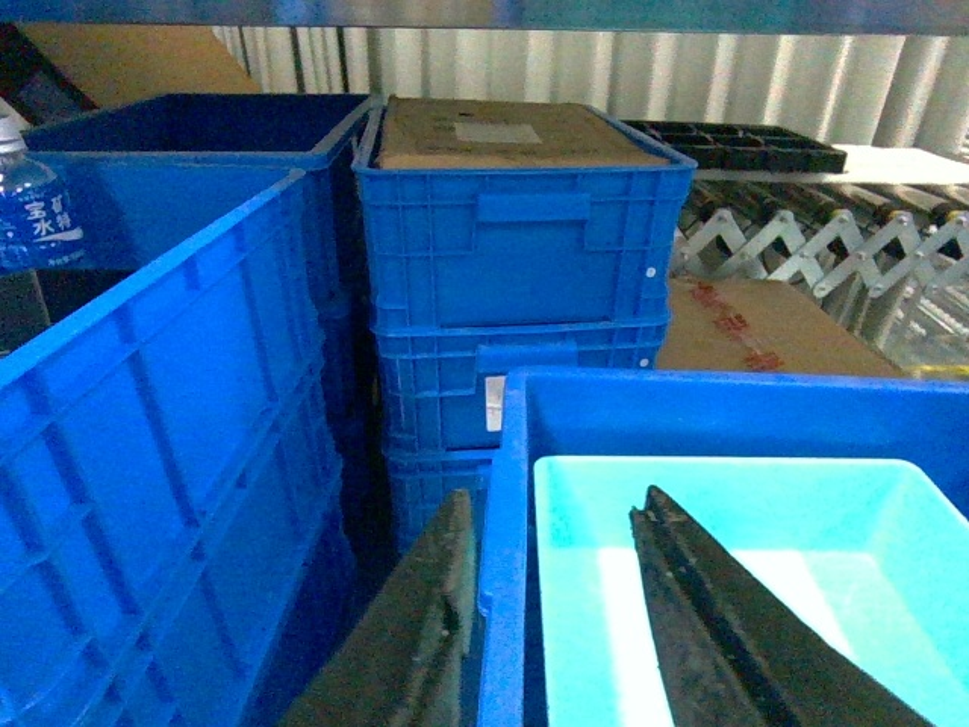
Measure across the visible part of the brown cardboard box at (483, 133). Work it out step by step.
Actual size ~ 27.6 cm
Edge pixels: (383, 133), (621, 133)
Apparent size = 621 - 383 = 238 px
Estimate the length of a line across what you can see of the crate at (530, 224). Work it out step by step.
Actual size ~ 29.6 cm
Edge pixels: (364, 217), (674, 231)
Apparent size = sqrt((674 - 364)**2 + (231 - 217)**2) = 310 px
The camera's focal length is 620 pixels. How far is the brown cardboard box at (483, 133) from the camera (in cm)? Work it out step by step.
Distance = focal length * actual size / apparent size = 620 * 27.6 / 238 = 71.9 cm
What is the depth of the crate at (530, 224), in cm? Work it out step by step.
Distance = focal length * actual size / apparent size = 620 * 29.6 / 310 = 59.2 cm
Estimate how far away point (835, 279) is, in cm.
113.2
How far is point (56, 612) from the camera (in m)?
0.25
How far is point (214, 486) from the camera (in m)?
0.38
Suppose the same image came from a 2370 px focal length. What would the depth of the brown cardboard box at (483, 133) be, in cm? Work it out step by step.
Distance = focal length * actual size / apparent size = 2370 * 27.6 / 238 = 274.8 cm
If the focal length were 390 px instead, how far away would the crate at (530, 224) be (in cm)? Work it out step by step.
Distance = focal length * actual size / apparent size = 390 * 29.6 / 310 = 37.2 cm
